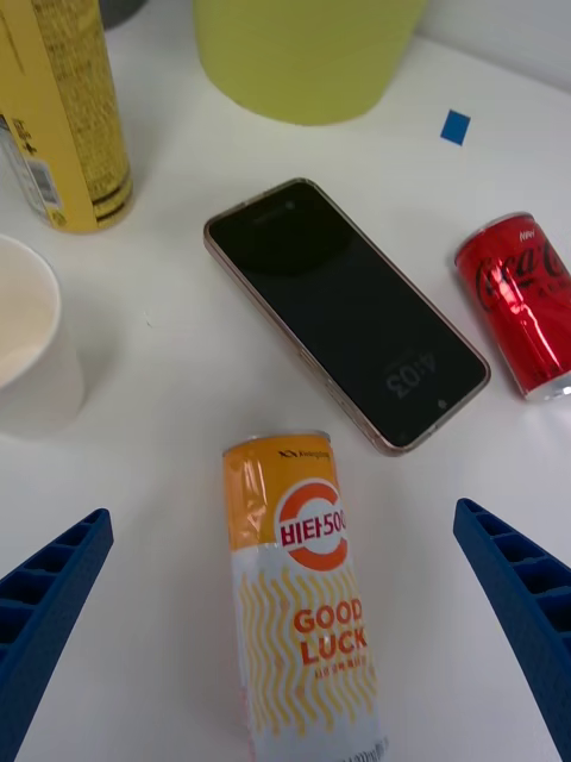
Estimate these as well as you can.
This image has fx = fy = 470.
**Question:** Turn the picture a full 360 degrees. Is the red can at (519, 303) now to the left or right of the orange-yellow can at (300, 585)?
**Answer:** right

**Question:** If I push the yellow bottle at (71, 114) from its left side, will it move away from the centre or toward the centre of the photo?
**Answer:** toward the centre

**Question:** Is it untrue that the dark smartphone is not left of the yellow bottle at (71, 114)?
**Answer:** no

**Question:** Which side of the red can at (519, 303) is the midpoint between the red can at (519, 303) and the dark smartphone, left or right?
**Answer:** left

